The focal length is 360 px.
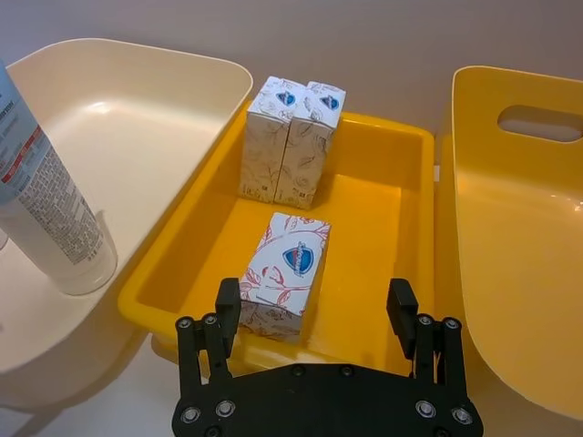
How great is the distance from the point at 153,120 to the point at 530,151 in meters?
0.423

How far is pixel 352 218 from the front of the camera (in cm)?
34.6

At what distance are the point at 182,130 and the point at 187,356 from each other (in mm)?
347

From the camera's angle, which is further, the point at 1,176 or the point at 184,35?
the point at 184,35

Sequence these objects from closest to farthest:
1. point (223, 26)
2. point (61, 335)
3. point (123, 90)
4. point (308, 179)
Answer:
point (61, 335)
point (308, 179)
point (223, 26)
point (123, 90)

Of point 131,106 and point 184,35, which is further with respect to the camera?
point 131,106

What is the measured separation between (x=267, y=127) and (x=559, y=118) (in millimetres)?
279

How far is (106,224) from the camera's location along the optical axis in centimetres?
32.9

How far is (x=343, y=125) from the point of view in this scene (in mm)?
339

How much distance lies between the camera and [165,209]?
0.239 m

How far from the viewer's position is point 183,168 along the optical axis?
384 millimetres

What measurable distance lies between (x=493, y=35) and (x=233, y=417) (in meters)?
0.350

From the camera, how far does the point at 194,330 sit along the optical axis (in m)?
0.143

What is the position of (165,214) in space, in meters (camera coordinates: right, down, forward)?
(-0.086, -0.003, 0.240)

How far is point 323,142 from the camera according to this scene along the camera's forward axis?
0.932 ft

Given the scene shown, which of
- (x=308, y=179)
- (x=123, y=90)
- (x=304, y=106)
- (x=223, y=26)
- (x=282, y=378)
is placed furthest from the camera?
(x=123, y=90)

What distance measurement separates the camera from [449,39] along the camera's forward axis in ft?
1.039

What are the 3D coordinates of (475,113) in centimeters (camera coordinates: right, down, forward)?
(17.9, -10.3, 34.8)

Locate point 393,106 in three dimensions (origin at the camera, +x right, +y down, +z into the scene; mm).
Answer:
(107, -118, 377)

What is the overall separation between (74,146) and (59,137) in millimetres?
25

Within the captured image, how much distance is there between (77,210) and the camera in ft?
0.802

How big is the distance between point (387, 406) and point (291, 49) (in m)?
0.345

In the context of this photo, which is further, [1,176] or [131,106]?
[131,106]
